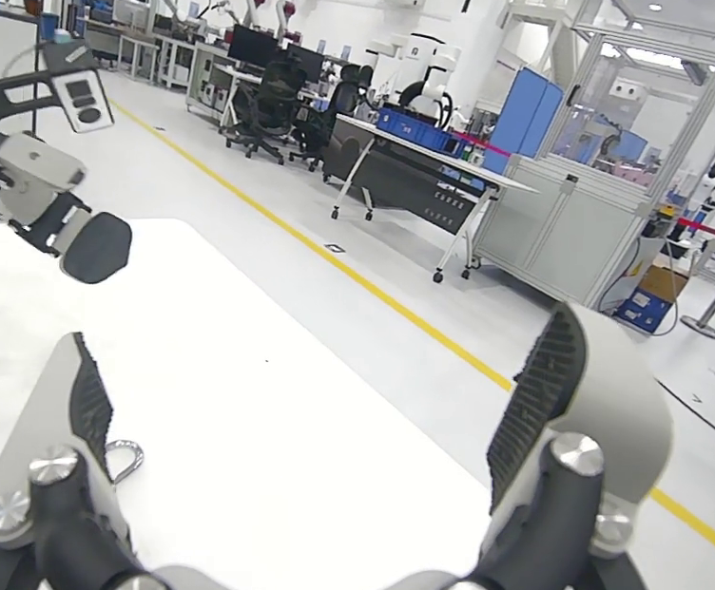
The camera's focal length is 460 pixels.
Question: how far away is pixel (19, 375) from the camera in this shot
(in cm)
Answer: ~38.0 centimetres

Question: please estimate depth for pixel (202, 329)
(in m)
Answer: ~0.544 metres

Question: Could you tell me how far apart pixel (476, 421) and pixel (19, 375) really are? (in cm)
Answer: ~180.7 centimetres

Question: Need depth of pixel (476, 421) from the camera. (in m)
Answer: ~1.937 metres

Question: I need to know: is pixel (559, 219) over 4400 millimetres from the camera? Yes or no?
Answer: No

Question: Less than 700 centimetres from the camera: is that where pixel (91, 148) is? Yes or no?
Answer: Yes

